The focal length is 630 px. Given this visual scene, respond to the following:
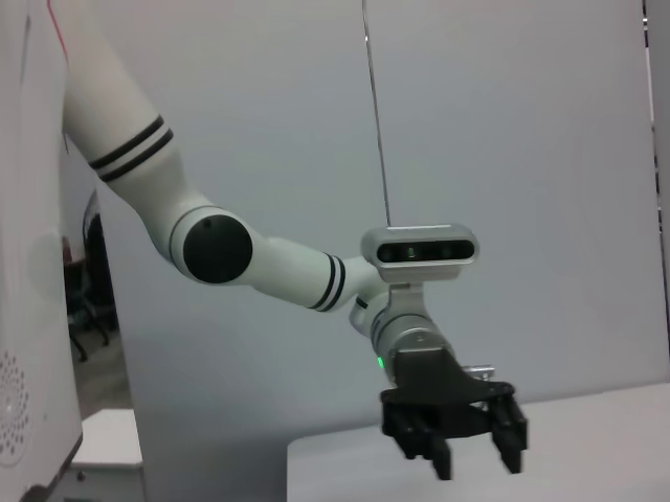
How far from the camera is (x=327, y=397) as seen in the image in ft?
3.04

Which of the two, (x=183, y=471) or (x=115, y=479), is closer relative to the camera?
(x=183, y=471)

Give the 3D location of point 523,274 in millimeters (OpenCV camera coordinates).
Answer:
(268, 33, 937)

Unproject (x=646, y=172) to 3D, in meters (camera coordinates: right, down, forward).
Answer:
(0.444, -0.117, 0.933)

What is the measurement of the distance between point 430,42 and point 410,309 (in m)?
0.46

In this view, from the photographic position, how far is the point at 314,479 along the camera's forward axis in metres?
0.78

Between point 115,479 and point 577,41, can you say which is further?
point 115,479

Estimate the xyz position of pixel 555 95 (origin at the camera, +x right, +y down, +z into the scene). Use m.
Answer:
(0.304, -0.223, 0.909)

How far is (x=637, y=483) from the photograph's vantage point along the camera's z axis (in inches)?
26.88

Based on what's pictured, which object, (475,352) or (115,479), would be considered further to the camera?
(115,479)

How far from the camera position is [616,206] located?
0.94 meters

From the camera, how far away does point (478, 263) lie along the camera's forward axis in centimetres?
92.9

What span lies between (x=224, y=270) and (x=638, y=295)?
67.7 centimetres

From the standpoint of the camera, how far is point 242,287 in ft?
2.95

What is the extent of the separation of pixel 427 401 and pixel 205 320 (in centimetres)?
47.8

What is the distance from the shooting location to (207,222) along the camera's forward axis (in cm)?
54.4

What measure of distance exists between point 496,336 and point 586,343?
138 millimetres

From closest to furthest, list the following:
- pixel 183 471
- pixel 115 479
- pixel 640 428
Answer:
pixel 640 428 < pixel 183 471 < pixel 115 479

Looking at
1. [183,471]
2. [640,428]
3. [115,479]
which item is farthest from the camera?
[115,479]

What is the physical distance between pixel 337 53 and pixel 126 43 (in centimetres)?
28.2

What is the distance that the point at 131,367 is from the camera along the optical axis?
90.2 cm

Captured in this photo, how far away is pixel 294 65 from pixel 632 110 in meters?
0.49

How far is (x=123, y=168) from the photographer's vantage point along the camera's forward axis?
52.7 centimetres
